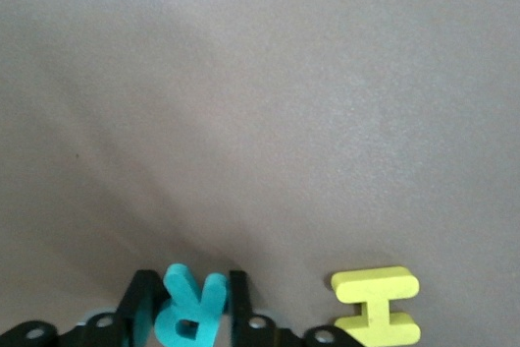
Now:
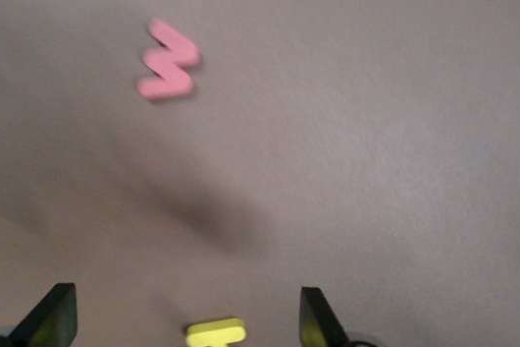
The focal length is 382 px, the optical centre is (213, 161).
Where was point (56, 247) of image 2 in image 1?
[162, 142]
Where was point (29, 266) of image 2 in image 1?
[121, 168]
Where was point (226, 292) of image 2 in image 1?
[392, 227]
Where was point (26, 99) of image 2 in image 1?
out of view
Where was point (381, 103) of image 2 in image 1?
out of view
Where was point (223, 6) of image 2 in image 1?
out of view
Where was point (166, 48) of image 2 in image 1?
out of view
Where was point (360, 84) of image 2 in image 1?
out of view
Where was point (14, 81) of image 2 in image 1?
out of view
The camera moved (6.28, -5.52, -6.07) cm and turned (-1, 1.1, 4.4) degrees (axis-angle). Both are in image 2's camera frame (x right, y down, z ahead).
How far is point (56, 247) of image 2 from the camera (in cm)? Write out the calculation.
Match in image 1: (162, 142)
Lens distortion: small
With the camera's turn undone = (162, 142) rotated by (1, -1.1, -4.4) degrees = (153, 140)
Disparity in y = 140 - 247 = -107 px
Pixels from centre = 140 - 161 = -21 px
Depth = (focal length * move down - pixels from centre * move ahead) / disparity = (382 * (-5.52) - (-21) * (-6.07)) / (-107) = (-2108.64 - 127.47) / (-107) = -2236.11 / (-107) = 20.9 cm
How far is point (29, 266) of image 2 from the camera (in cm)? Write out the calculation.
Match in image 1: (121, 168)
Lens distortion: small
With the camera's turn undone = (121, 168) rotated by (1, -1.1, -4.4) degrees = (114, 169)
Disparity in y = 169 - 266 = -97 px
Pixels from centre = 169 - 161 = 8 px
Depth = (focal length * move down - pixels from centre * move ahead) / disparity = (382 * (-5.52) - 8 * (-6.07)) / (-97) = (-2108.64 - (-48.56)) / (-97) = -2060.08 / (-97) = 21.2 cm
